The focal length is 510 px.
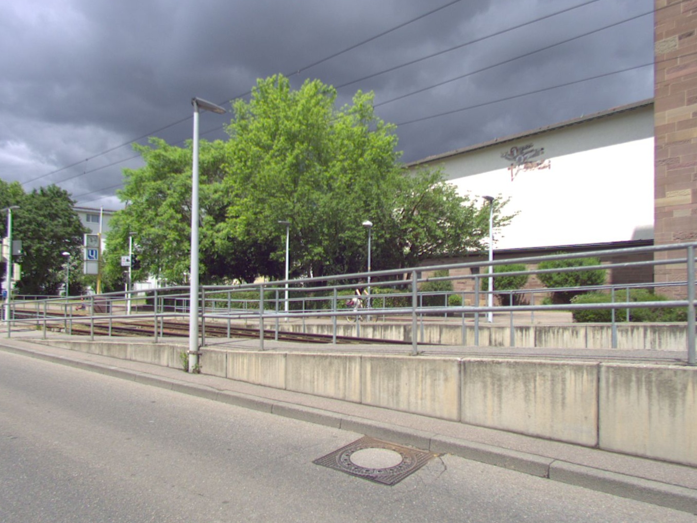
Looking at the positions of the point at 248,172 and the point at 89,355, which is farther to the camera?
the point at 248,172

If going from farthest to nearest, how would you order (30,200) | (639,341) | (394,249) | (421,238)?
(30,200)
(394,249)
(421,238)
(639,341)

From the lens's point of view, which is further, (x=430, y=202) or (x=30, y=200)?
(x=30, y=200)

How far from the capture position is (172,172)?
30.0 metres

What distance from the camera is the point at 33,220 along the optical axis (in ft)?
158

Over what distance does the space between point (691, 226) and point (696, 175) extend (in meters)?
1.69

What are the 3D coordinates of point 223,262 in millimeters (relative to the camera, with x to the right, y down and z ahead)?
(-8044, 51, 32559)

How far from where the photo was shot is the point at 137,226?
96.1 ft

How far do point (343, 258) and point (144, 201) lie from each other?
44.6 ft

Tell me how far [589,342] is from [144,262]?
80.6 feet

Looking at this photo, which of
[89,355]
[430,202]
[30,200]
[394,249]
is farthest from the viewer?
[30,200]

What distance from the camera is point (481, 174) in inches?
1896

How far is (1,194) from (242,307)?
3900 cm

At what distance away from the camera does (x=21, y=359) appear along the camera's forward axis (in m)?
10.4

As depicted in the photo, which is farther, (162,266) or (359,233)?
(162,266)

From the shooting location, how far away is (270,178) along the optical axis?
85.3 ft

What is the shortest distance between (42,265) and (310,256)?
3872 centimetres

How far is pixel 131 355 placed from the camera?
887 cm

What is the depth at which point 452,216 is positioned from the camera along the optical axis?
2248 centimetres

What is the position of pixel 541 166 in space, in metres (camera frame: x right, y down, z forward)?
(15.75, -7.60, 43.51)

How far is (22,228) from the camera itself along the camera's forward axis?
159 feet

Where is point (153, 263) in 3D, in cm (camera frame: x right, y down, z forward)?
(-1129, 13, 2919)

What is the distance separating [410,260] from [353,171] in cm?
554
